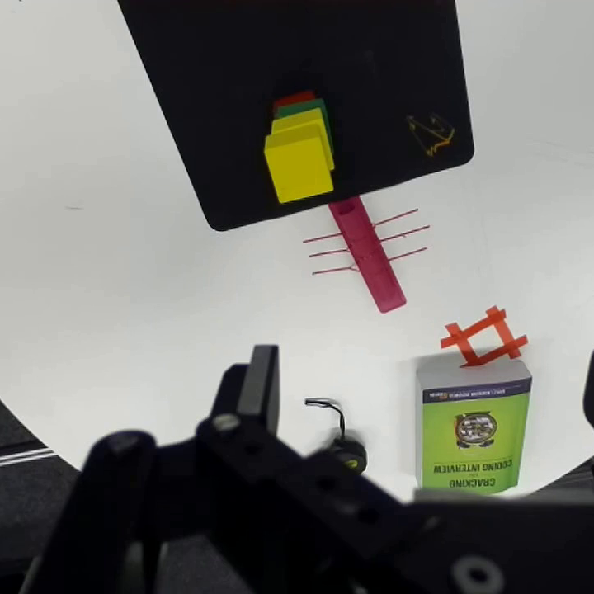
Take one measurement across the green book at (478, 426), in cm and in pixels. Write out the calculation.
Actual span ≈ 17.2 cm
Edges: (417, 427), (524, 426)
Apparent span = √((524 - 417)² + (427 - 426)²) = 107 px
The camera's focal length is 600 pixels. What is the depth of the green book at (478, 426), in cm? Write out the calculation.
Distance = focal length · actual span / apparent span = 600 · 17.2 / 107 = 96.4 cm
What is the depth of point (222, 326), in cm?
89.3
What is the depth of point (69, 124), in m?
0.73
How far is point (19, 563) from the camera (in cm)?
227.8
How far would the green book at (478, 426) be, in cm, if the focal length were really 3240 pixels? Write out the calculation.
Distance = focal length · actual span / apparent span = 3240 · 17.2 / 107 = 520.8 cm
